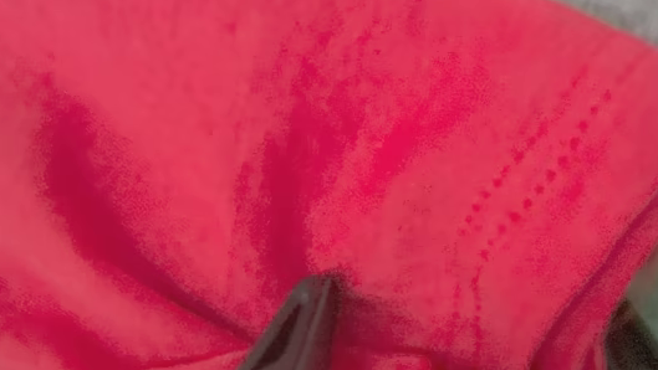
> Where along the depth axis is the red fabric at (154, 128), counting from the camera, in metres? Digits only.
0.122
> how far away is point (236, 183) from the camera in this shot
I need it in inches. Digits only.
4.4
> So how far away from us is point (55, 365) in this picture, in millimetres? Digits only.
137
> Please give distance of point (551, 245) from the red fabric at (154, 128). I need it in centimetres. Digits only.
7.7
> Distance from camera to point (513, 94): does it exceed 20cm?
no
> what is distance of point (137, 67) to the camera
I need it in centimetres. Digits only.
12.2
